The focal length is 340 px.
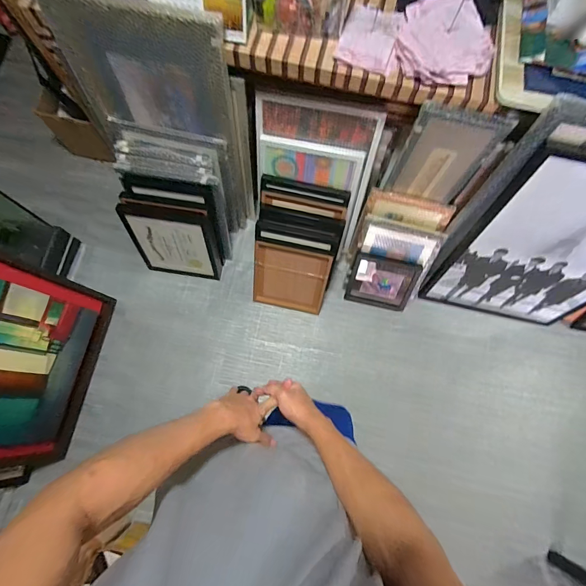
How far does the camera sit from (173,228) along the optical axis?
127.5 cm

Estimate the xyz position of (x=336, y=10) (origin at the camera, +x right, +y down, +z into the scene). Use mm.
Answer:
(103, -665, 808)

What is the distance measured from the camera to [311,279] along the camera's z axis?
1335 millimetres

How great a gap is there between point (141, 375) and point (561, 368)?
1.791 metres

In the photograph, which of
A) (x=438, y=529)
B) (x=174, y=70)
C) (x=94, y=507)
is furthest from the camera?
(x=438, y=529)

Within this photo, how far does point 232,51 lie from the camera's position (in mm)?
866

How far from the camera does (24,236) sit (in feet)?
4.167

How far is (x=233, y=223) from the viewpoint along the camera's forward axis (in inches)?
57.76

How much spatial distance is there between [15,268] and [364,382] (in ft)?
4.655

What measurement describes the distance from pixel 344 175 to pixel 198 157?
1.632 feet

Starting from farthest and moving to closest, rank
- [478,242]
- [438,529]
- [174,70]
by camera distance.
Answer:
1. [438,529]
2. [478,242]
3. [174,70]

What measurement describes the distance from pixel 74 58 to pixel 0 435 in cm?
115.2

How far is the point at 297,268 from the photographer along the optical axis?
1.289 m

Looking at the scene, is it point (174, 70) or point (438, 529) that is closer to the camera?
point (174, 70)

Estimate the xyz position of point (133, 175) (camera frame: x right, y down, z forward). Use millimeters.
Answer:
(-531, -392, 1144)

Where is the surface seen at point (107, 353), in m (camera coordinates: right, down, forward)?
(-0.761, 0.246, 1.407)

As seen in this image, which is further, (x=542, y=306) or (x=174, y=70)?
(x=542, y=306)

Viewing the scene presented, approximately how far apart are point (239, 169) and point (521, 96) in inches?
33.36

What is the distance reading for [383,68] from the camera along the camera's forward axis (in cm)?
84.3

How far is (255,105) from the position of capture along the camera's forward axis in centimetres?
105.7

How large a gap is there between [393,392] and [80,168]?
1.653 meters

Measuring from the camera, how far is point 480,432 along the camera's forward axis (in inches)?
54.90

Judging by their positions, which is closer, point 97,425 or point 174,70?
point 174,70
